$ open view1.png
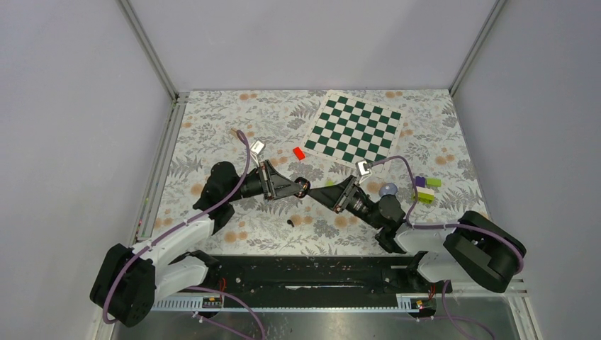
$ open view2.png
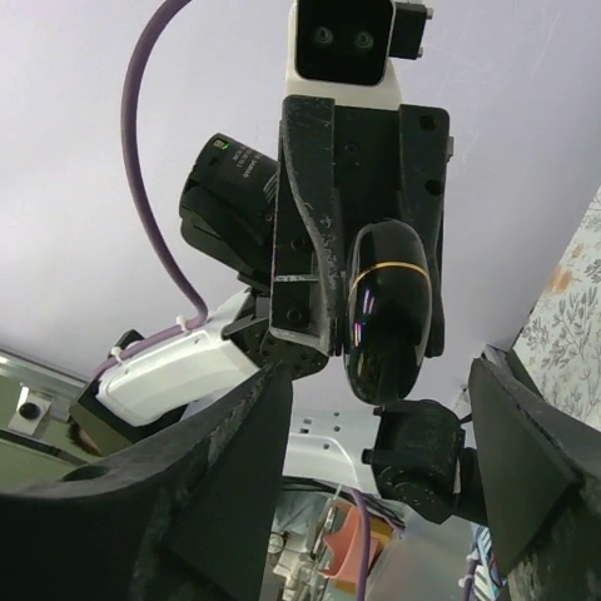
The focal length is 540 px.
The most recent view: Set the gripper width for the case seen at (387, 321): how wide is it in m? Approximately 0.021 metres
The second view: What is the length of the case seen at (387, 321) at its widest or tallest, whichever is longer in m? Approximately 0.051 metres
